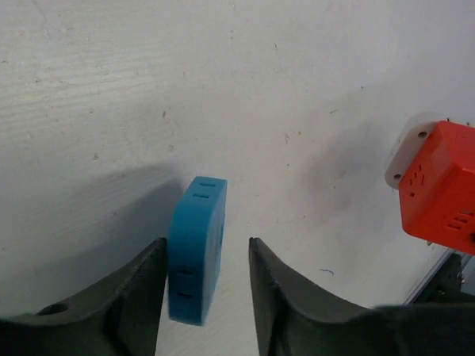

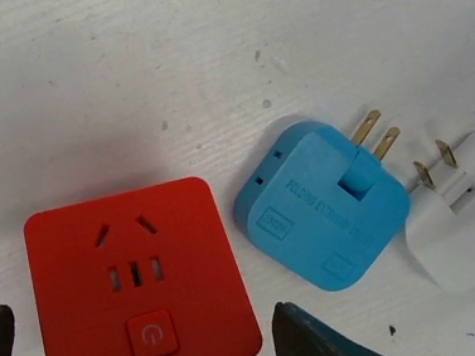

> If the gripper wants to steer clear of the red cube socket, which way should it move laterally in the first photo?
left
